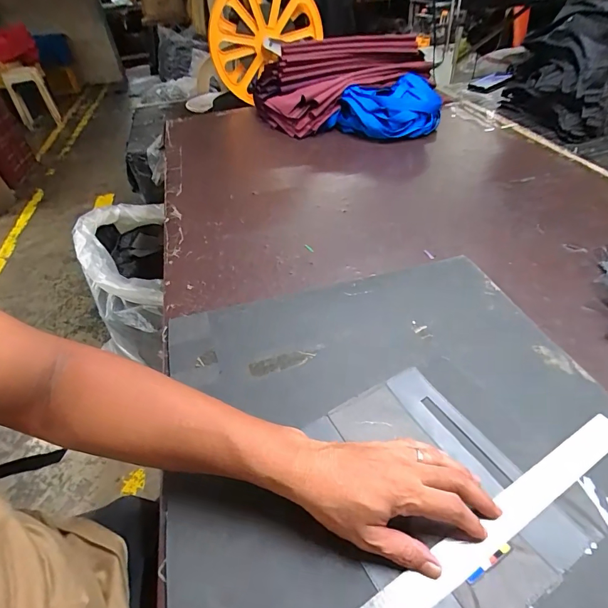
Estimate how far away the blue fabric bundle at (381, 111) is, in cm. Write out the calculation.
Edges: (320, 129), (440, 117)
Physical size ≈ 32.5 cm
Apparent size = √((440 - 320)² + (129 - 117)²) = 121 px
Focal length ≈ 380 px
Distance from the camera = focal length × physical size / apparent size = 380 × 32.5 / 121 = 102.1 cm
